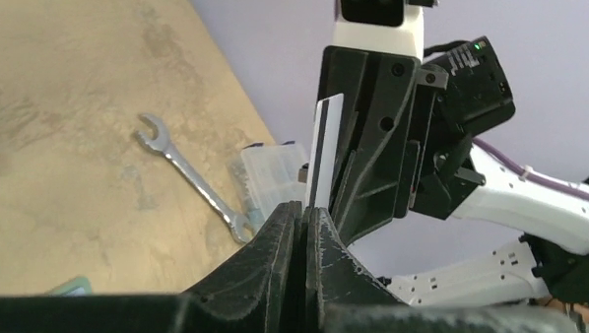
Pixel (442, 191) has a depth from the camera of thirty-six centimetres.
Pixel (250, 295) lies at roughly eight centimetres from the camera.
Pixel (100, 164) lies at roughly forty-five centimetres from the camera.
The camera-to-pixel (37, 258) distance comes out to thirty-seven centimetres.
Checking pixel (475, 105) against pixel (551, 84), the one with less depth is pixel (475, 105).
